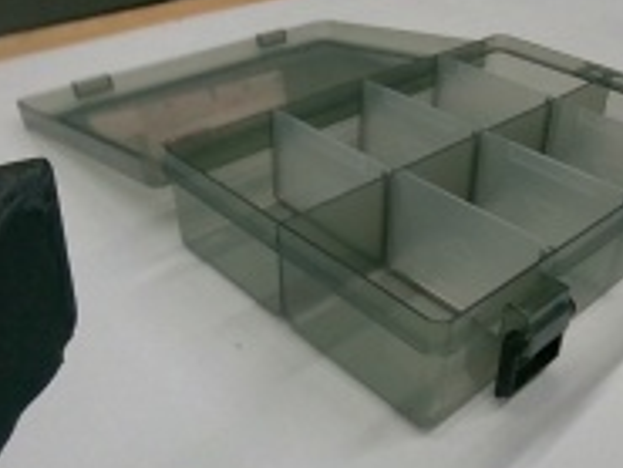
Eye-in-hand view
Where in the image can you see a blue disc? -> I don't see any blue disc in this image.
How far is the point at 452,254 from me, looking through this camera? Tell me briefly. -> Approximately 9.2 inches.
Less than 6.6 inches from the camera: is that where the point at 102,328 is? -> no
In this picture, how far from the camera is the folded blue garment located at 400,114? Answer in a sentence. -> I can't see the folded blue garment here.
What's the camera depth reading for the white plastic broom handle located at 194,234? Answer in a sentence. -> I don't see any white plastic broom handle in this image.
